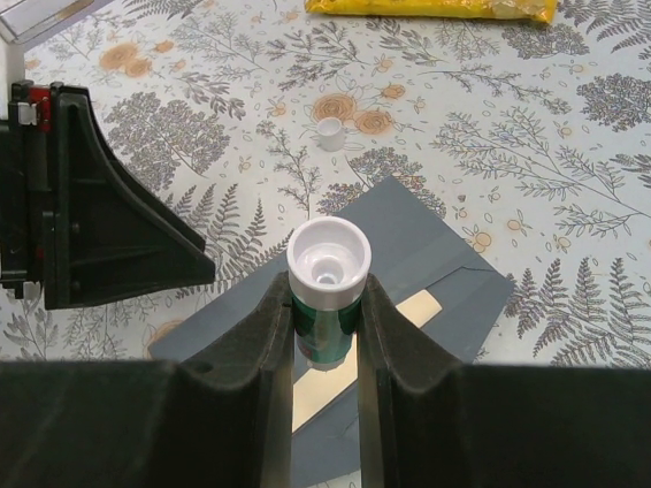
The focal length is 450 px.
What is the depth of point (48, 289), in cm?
20.9
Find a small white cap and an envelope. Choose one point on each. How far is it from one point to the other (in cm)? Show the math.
Small white cap: at (331, 134), depth ≈ 36.4 cm
Envelope: at (419, 254), depth ≈ 31.5 cm
Gap across the image ≈ 11.2 cm
Depth gap = 36.4 − 31.5 = 4.9 cm
Total distance = √(gap across the image² + depth gap²) = √(11.2² + 4.9²) = 12.2 cm
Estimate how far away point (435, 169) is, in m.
0.351
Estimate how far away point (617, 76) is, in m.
0.368
